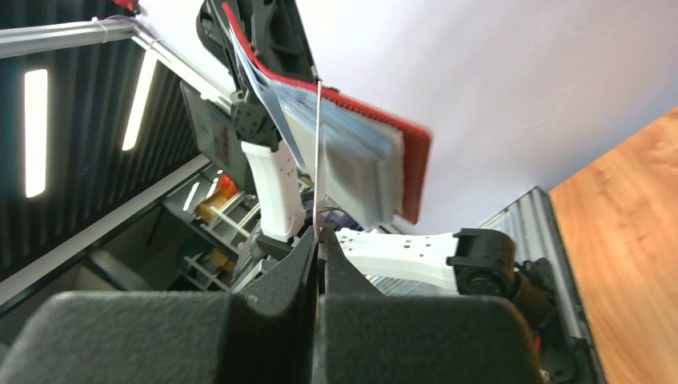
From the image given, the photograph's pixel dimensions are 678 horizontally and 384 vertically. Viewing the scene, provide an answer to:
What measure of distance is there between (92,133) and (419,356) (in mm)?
3629

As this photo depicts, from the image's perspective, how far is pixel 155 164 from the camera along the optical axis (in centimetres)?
414.5

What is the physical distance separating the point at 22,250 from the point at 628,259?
418.9cm

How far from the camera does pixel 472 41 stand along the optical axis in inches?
23.47

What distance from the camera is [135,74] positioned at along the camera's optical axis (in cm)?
293.4

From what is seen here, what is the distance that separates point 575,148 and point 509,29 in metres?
0.25

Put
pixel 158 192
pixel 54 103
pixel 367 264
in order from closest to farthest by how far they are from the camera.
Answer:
1. pixel 367 264
2. pixel 54 103
3. pixel 158 192

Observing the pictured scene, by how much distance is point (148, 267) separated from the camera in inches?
162.76

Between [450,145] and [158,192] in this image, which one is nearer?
[450,145]

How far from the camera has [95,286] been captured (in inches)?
142.76

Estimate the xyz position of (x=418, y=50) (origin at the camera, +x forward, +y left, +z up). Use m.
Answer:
(0.632, -0.146, 0.261)

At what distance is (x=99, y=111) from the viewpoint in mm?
2838

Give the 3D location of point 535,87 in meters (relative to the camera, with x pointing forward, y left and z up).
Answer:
(0.600, -0.343, 0.182)

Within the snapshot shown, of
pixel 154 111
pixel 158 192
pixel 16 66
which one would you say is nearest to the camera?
pixel 16 66

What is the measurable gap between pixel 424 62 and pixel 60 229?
158.19 inches

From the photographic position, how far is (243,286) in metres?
0.75

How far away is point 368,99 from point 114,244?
4.32 metres

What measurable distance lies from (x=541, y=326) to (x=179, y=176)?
15.125ft

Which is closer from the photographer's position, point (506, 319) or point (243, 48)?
point (506, 319)

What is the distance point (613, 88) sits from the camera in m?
0.56

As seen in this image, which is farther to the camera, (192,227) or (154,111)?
(192,227)

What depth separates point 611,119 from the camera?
582 mm

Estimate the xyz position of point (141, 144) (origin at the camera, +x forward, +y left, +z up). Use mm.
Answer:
(3639, 2116, 506)
